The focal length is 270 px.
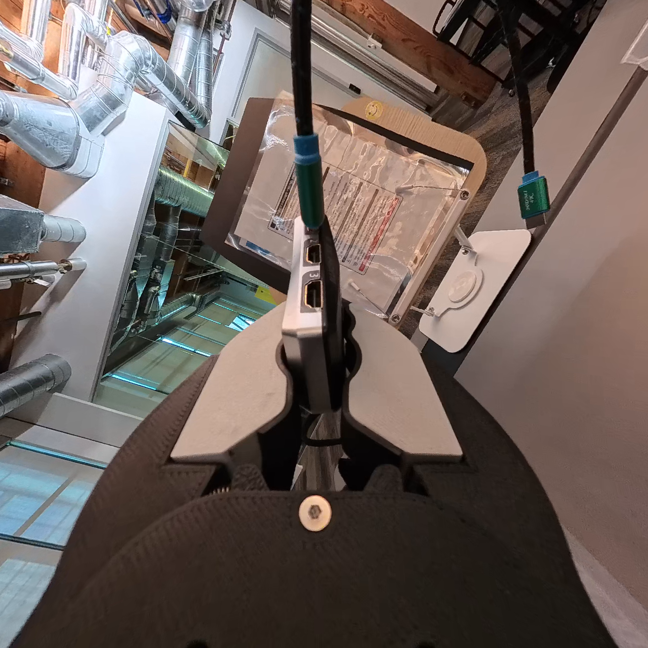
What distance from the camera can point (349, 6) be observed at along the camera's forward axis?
6.965 feet

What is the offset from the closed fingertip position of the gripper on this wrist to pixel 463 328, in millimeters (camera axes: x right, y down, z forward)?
(241, 17, 325)

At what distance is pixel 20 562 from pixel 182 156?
4.213 m

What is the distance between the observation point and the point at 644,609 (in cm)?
19.1

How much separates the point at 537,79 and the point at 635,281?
2.473 metres

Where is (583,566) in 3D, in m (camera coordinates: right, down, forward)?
(0.216, 0.202, 0.226)

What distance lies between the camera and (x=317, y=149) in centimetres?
9.4

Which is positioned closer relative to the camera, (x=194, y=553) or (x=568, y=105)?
(x=194, y=553)

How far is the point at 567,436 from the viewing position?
0.894 feet

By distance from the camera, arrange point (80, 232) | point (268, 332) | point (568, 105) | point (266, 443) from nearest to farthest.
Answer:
point (266, 443)
point (268, 332)
point (568, 105)
point (80, 232)

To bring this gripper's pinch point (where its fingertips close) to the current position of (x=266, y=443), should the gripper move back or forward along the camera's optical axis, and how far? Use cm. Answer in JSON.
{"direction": "back", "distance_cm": 7.6}

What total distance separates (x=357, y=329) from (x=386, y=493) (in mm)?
61

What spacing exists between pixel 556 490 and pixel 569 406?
0.084 meters

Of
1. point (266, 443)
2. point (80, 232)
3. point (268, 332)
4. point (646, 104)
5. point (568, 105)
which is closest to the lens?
point (266, 443)

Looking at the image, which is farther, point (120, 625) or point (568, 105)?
point (568, 105)

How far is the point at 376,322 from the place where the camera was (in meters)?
0.110

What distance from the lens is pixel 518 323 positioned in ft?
1.232

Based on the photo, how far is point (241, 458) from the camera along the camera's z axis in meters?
0.064

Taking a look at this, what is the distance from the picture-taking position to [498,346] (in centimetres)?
39.1

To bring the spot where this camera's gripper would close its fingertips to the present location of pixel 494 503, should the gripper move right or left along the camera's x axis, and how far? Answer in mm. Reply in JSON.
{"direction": "right", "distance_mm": 35}

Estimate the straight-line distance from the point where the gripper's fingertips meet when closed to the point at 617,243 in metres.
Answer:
0.369

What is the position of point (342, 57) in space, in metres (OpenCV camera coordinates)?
(0.258, -3.673, 3.743)

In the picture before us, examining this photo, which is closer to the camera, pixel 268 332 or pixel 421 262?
pixel 268 332

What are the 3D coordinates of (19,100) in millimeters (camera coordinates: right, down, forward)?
(-1840, -1349, 1640)

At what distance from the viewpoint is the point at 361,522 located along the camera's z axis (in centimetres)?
4.9

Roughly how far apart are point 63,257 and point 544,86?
3.924 metres

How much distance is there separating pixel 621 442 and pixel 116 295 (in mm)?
3267
